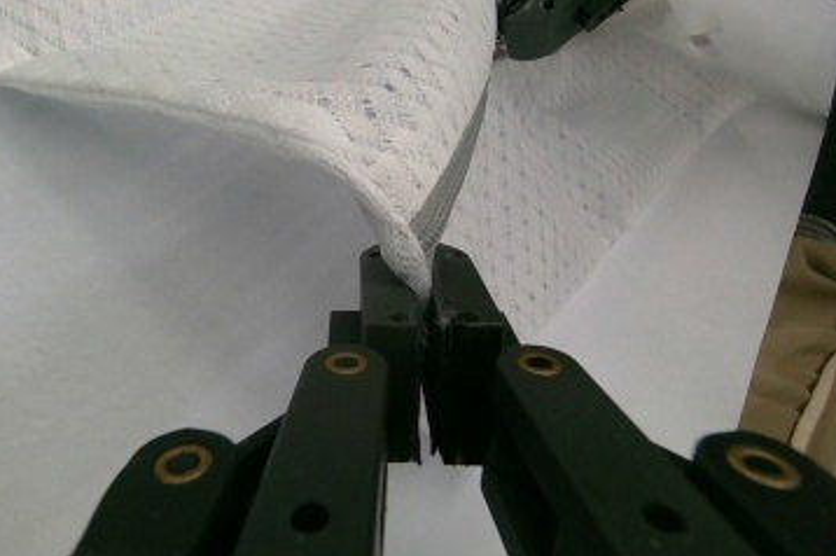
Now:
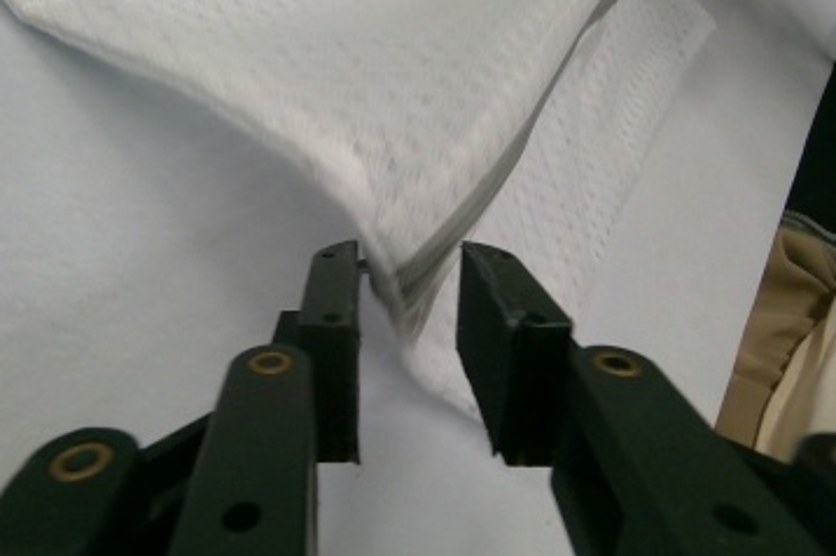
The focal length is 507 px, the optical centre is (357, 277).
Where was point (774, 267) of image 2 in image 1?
[795, 275]
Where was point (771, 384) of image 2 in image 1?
[799, 406]
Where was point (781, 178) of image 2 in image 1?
[794, 188]
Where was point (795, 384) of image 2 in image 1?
[824, 405]
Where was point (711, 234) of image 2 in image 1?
[716, 253]
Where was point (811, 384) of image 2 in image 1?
out of view
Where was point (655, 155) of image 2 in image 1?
[650, 173]
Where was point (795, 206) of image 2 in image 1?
[816, 213]
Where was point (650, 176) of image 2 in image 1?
[645, 196]
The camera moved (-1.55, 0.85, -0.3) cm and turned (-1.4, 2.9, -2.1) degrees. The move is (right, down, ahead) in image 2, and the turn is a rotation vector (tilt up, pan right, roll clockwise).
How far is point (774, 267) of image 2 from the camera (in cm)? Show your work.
Same point in image 1: (795, 275)
Lens distortion: small
Without the rotation = (795, 275) rotated by (1.4, -2.9, 2.1) degrees = (752, 278)
Disparity in x = 752 - 774 = -22 px
Pixels from centre = 752 - 357 = 395 px
Depth = (focal length * move right - pixels from centre * move ahead) / disparity = (507 * (-1.55) - 395 * (-0.3)) / (-22) = (-785.85 - (-118.5)) / (-22) = -667.35 / (-22) = 30.3 cm
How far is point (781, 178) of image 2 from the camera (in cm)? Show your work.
Same point in image 1: (794, 188)
Lens distortion: small
Without the rotation = (794, 188) rotated by (1.4, -2.9, 2.1) degrees = (756, 194)
Disparity in x = 756 - 781 = -25 px
Pixels from centre = 756 - 357 = 399 px
Depth = (focal length * move right - pixels from centre * move ahead) / disparity = (507 * (-1.55) - 399 * (-0.3)) / (-25) = (-785.85 - (-119.7)) / (-25) = -666.15 / (-25) = 26.6 cm
